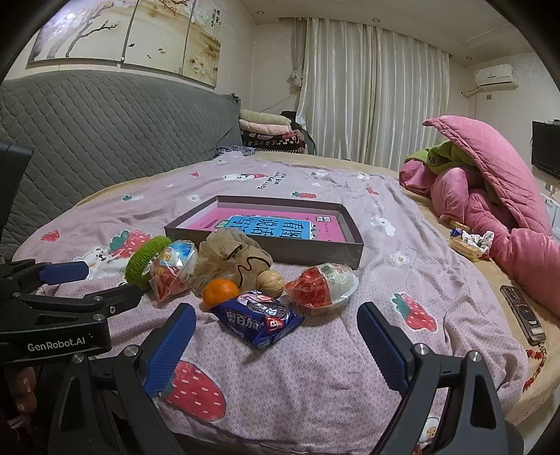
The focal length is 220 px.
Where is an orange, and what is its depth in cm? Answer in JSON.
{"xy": [221, 291], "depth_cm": 20.8}
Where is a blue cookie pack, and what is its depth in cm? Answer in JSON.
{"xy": [259, 320], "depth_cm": 17.0}
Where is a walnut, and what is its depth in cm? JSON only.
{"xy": [270, 282], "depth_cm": 23.7}
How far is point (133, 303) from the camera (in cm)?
13.3
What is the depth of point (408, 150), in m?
2.364
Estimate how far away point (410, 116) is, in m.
2.129
